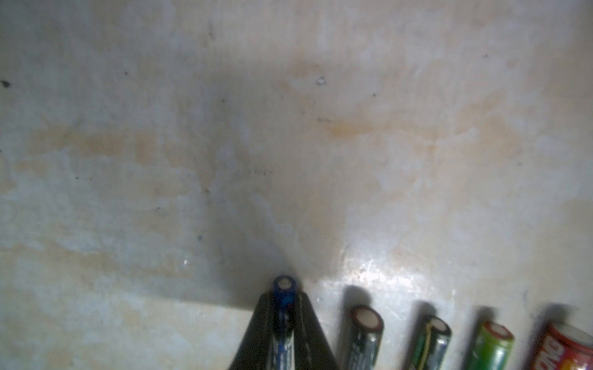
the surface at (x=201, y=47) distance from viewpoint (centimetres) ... 7.2
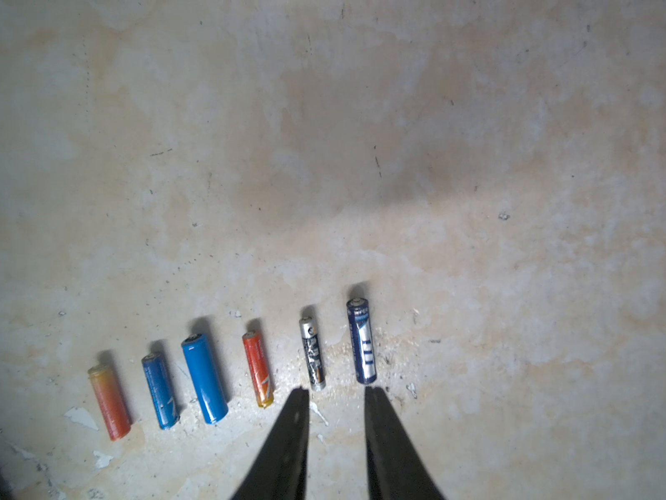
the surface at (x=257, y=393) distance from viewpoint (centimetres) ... 17.1
